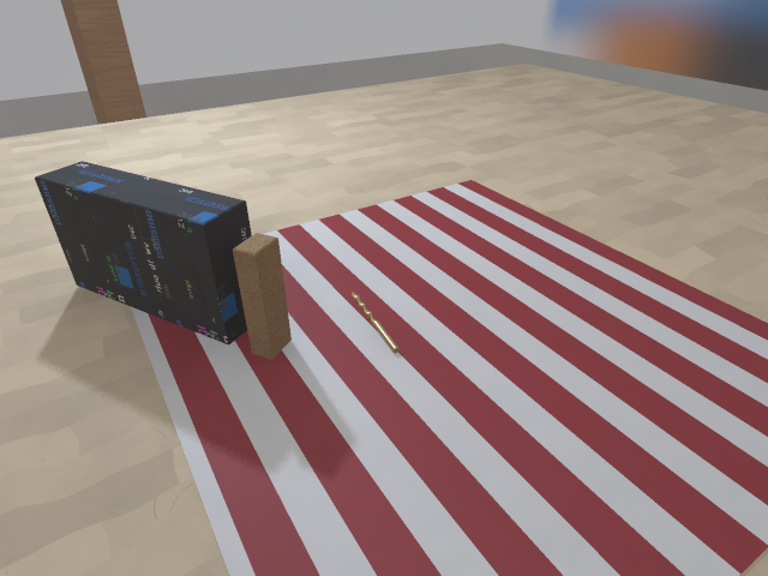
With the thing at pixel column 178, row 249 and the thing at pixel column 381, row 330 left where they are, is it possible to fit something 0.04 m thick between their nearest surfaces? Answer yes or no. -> Yes.
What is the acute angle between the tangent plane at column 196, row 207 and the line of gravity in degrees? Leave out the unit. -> 90
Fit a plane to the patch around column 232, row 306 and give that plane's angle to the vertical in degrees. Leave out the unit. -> 0
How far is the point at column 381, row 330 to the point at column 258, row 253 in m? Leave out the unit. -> 0.09
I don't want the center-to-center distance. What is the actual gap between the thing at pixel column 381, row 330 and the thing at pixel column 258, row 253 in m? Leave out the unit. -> 0.05
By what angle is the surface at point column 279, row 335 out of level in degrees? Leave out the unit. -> 90
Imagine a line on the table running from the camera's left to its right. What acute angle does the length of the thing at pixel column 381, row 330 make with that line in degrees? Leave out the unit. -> 65
